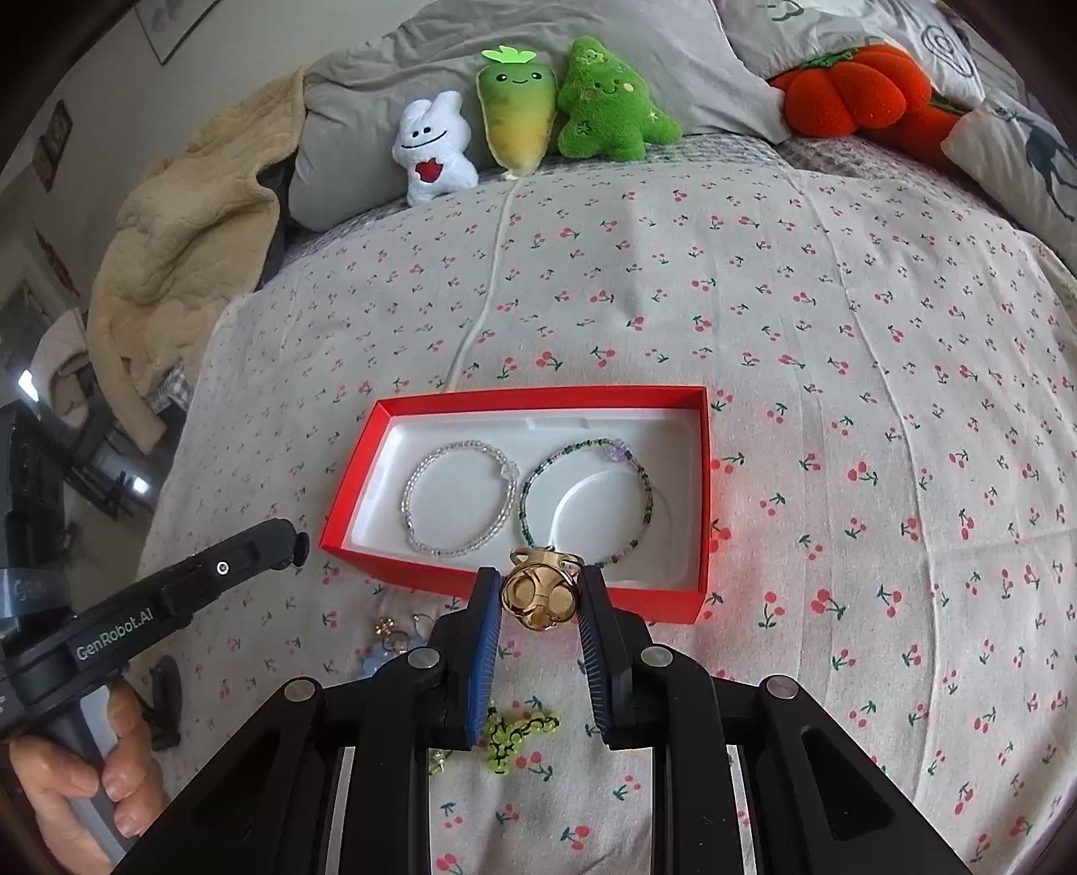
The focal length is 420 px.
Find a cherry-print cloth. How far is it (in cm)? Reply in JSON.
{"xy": [880, 341], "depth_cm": 20.5}
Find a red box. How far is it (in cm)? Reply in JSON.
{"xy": [664, 606], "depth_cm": 14.8}
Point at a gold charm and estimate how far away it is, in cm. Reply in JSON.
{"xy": [540, 593], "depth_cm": 11.6}
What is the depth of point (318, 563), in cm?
23.6
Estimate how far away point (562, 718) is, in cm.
16.1
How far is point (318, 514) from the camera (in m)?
0.26
